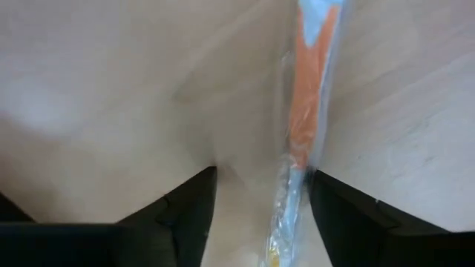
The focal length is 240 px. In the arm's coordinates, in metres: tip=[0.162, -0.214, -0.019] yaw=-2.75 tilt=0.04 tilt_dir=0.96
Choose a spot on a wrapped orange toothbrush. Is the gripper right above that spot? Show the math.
Wrapped orange toothbrush: pixel (306, 111)
Going straight down, the gripper lands at: (261, 177)
Offset right in the image ≈ 0.015 m
Offset up in the image ≈ 0.034 m
Image right, in the arm's axes = (cos(yaw), sin(yaw)) = (cos(-2.75), sin(-2.75)) = (-0.924, -0.382)
Image up, in the arm's axes = (-sin(yaw), cos(yaw)) = (0.382, -0.924)
Move = offset right * image right + offset up * image up = 0.015 * (-0.924, -0.382) + 0.034 * (0.382, -0.924) = (-0.001, -0.037) m
Target = tip + move = (0.162, -0.214) + (-0.001, -0.037) = (0.161, -0.251) m
Length of the move = sqrt((-0.001)^2 + (-0.037)^2) = 0.037 m
Lined up (within 0.02 m)? 0.037 >= 0.02, so no
